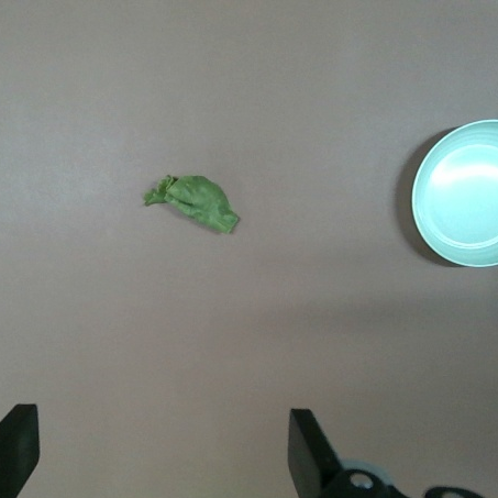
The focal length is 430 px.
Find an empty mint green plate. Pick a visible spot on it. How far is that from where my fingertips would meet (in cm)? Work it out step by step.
Where the fingertips would meet: at (164, 429), depth ≈ 16.4 cm
Empty mint green plate: at (478, 194), depth ≈ 59.6 cm
Forward = object depth − fingertip depth = 59.6 − 16.4 = 43.2 cm
Right of the fingertips ≈ 41.6 cm
Down from the fingertips ≈ -16.7 cm
Distance = √(forward² + right² + down²) = √(43.2² + 41.6² + (-16.7)²) = 62.3 cm
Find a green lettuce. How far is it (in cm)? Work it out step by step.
Position in the image: (195, 202)
Edges: (157, 184), (235, 213)
Size in pixels = √((235 − 157)² + (213 − 184)²) = 83 px
Actual size ≈ 12.0 cm
Depth = focal length × actual size ÷ size in pixels = 430 × 12.0 ÷ 83 = 62.2 cm
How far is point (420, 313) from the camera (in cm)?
63.1
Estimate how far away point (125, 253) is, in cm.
63.2
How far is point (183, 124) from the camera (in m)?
0.601
